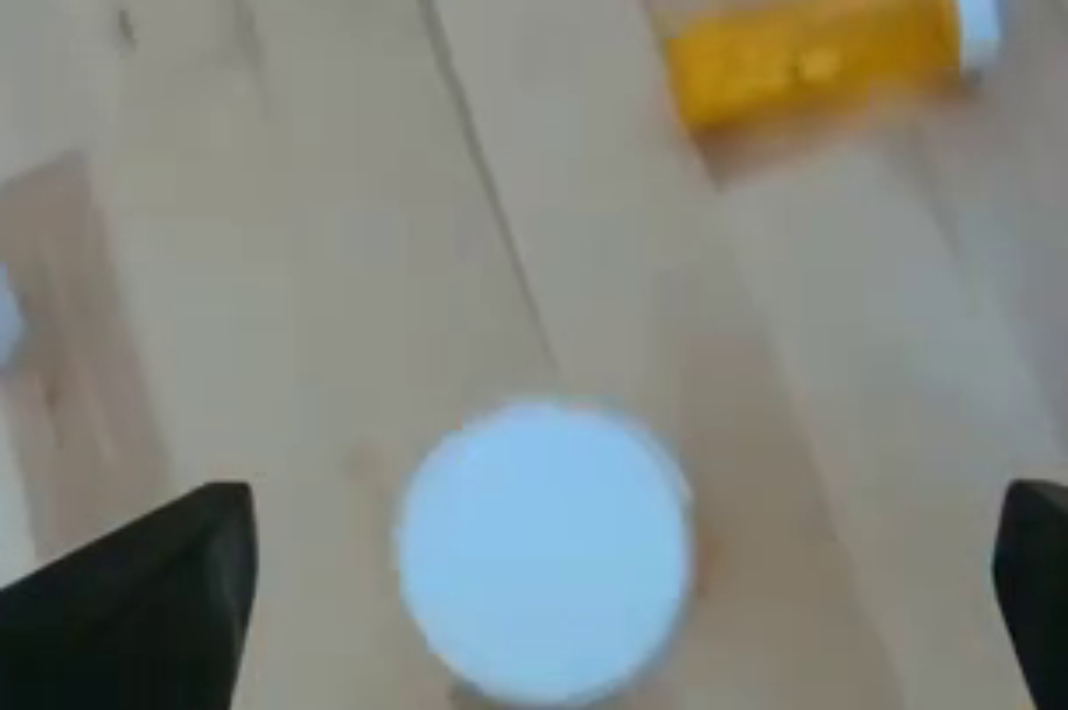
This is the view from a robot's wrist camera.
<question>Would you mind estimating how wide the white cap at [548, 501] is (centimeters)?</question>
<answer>Roughly 4.3 centimeters</answer>
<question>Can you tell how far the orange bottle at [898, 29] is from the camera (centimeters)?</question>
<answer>Roughly 21.6 centimeters</answer>
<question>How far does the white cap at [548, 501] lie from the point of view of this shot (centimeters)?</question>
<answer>Roughly 16.8 centimeters</answer>
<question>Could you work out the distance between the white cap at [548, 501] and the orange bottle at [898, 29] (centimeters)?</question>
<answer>Roughly 11.7 centimeters</answer>
